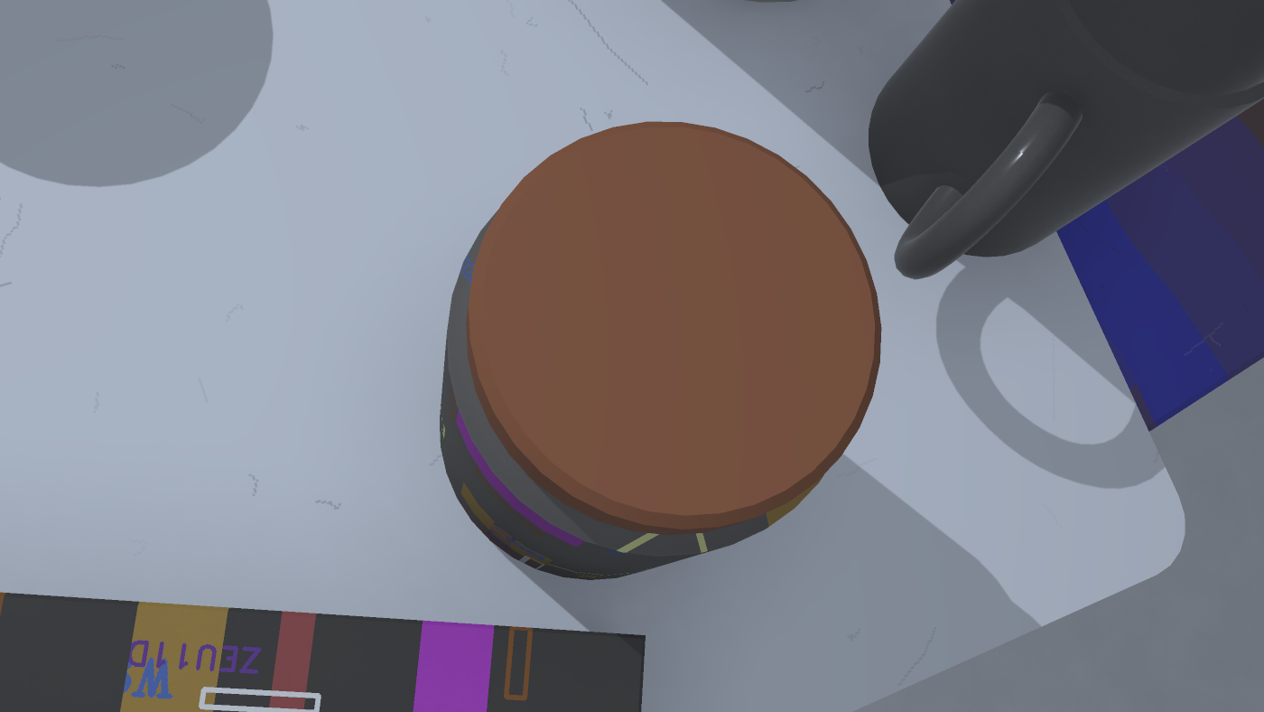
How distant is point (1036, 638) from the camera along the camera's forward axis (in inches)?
45.84

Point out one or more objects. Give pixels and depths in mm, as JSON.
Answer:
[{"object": "mug", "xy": [1065, 97], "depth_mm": 248}]

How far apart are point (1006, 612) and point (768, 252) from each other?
161 mm

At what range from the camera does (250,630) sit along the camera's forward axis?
9.34 inches

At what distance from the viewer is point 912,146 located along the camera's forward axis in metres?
0.31

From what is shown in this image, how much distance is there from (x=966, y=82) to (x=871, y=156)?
0.188ft

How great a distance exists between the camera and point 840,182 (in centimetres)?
32.8

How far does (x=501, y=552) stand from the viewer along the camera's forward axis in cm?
28.6

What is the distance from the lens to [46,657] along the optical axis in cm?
22.9

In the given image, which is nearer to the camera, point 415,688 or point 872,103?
point 415,688

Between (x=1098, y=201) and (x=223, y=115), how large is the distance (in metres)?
0.23

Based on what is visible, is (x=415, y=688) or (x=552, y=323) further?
(x=415, y=688)

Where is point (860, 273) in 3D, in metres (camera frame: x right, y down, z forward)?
(0.040, -0.014, 0.197)

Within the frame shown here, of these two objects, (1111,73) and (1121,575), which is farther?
(1121,575)

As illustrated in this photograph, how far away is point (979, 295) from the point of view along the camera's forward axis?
32.7 centimetres

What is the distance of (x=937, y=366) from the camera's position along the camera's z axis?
31.9 centimetres

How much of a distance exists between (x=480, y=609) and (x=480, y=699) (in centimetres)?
4.1

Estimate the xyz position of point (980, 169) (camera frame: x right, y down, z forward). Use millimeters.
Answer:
(88, -47, 288)
